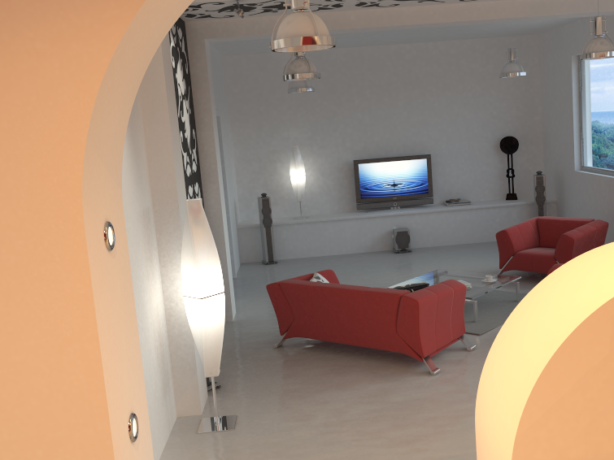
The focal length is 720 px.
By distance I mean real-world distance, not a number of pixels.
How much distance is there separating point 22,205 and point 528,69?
11641 millimetres

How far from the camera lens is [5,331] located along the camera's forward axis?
2321mm

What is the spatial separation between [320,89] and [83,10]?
10.5 m

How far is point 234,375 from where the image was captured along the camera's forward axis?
6806 millimetres

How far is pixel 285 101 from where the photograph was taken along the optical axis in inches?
495

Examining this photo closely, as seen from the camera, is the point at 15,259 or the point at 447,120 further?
the point at 447,120

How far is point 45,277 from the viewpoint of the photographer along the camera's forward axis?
7.54 feet

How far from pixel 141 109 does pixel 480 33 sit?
7655mm

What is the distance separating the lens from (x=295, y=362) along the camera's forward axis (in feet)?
22.9

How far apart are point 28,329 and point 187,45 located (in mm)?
6391

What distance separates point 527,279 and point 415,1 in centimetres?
395

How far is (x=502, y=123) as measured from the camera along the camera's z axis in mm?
12649

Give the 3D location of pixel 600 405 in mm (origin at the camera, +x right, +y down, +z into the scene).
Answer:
(990, 591, 2382)

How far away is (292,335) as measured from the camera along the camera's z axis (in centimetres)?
732

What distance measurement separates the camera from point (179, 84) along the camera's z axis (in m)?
7.44

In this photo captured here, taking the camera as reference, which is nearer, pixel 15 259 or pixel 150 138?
pixel 15 259

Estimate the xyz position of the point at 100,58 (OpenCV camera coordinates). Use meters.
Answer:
(-0.62, -0.52, 2.20)

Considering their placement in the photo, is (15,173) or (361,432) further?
(361,432)

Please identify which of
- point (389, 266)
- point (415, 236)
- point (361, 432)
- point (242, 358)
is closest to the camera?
point (361, 432)

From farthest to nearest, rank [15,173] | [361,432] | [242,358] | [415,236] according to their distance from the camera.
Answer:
[415,236] → [242,358] → [361,432] → [15,173]

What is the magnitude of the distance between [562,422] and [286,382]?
14.1 feet

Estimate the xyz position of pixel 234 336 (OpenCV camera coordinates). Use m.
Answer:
(-0.80, 1.18, 8.08)

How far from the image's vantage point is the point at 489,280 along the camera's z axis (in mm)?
8268
